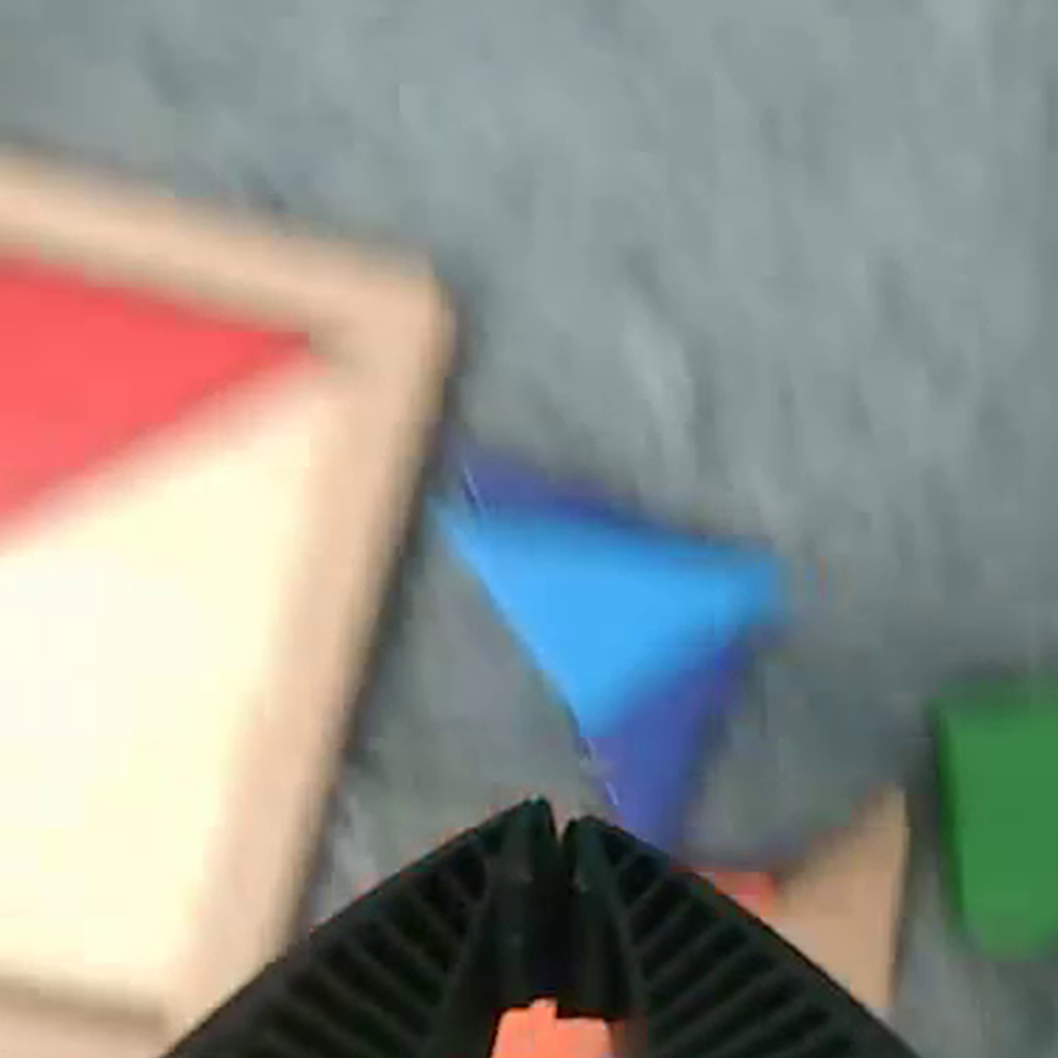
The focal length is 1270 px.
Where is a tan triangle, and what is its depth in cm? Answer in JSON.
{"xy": [839, 899], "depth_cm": 18.2}
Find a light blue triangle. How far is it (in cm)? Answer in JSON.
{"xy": [614, 606], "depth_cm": 17.3}
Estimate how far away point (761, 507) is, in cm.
18.5
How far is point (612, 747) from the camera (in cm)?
17.5
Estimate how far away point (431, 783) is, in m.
0.181
